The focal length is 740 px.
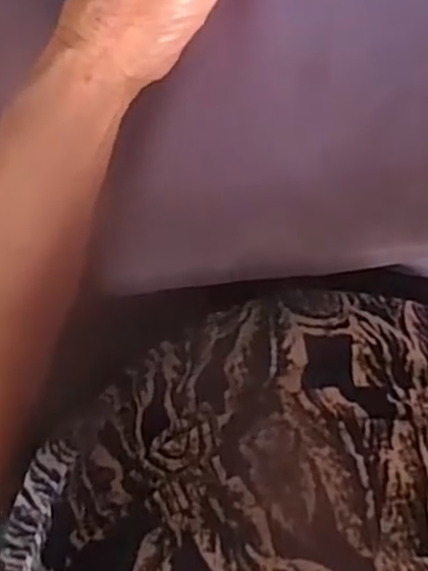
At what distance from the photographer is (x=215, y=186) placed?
1.026 feet

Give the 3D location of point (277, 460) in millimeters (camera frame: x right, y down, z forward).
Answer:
(24, 66, 289)

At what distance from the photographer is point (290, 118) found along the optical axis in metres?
0.310

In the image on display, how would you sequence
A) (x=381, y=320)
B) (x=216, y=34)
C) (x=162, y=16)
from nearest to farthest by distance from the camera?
(x=162, y=16), (x=216, y=34), (x=381, y=320)

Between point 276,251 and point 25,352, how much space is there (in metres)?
0.113

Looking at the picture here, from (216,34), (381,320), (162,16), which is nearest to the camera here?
(162,16)

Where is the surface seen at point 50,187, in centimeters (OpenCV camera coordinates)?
(-6.2, -3.7, 27.5)

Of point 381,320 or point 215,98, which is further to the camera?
point 381,320

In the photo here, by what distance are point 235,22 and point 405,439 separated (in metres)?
0.179

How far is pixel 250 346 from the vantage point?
339 millimetres

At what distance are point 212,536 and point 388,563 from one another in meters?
0.060

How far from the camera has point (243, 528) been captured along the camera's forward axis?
0.270m

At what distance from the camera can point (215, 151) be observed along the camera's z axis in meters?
0.311

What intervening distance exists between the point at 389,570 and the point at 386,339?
112 millimetres

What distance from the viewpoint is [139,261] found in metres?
0.317

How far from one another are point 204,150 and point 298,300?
0.091m

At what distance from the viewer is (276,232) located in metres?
0.316

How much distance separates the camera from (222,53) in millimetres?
305

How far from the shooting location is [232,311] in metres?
0.367

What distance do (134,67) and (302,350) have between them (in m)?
0.141

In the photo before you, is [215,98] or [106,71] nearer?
[106,71]

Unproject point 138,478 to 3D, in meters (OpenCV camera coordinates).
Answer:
(-0.033, 0.082, 0.321)
